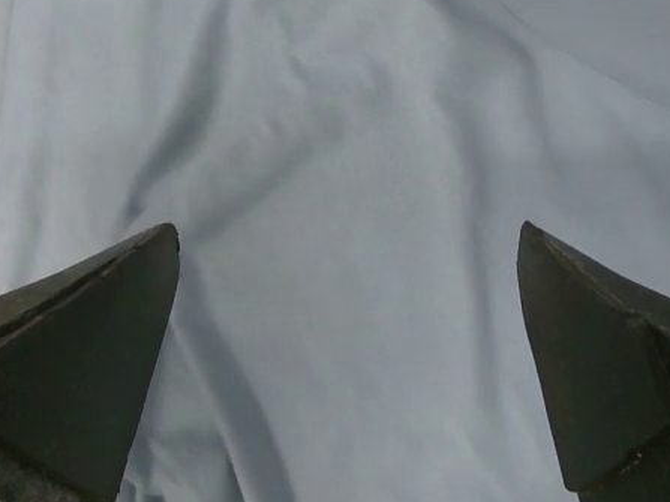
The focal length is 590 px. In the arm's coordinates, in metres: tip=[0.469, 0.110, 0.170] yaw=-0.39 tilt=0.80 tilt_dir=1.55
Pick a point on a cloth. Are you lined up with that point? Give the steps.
Cloth: at (339, 108)
Spot straight below the gripper: (466, 162)
Gap right in the picture: about -0.068 m
Gap up in the picture: about 0.025 m
Picture right, in the arm's axes = (cos(yaw), sin(yaw)) = (cos(-0.39), sin(-0.39)) = (0.925, -0.380)
Picture up, in the arm's axes = (-sin(yaw), cos(yaw)) = (0.380, 0.925)
Move = gap right * picture right + gap up * picture up = -0.068 * (0.925, -0.380) + 0.025 * (0.380, 0.925) = (-0.053, 0.049) m
New position = tip + move = (0.469, 0.110) + (-0.053, 0.049) = (0.416, 0.159) m
Distance to move = sqrt((-0.053)^2 + 0.049^2) = 0.072 m
Lined up (within 0.02 m)? 0.072 >= 0.02, so no
